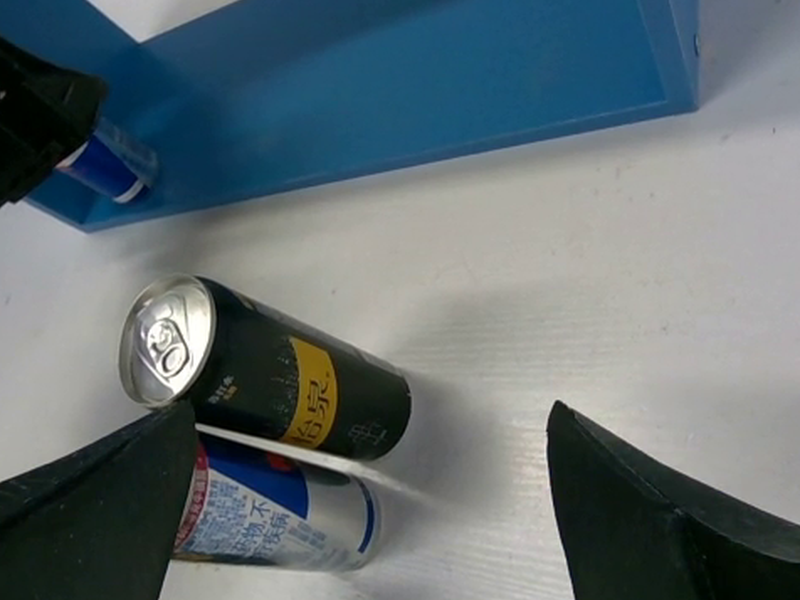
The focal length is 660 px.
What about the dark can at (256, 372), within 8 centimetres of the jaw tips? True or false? False
